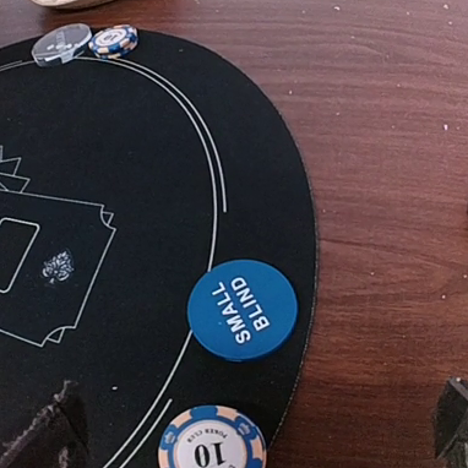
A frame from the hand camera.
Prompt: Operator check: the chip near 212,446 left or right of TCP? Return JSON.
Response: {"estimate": "left"}

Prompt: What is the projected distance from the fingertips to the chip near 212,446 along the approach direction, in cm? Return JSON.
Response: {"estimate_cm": 2.3}

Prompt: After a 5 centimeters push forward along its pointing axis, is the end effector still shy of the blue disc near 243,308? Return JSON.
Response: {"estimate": true}

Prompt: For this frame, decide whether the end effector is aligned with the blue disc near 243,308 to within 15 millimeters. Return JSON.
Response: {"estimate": false}

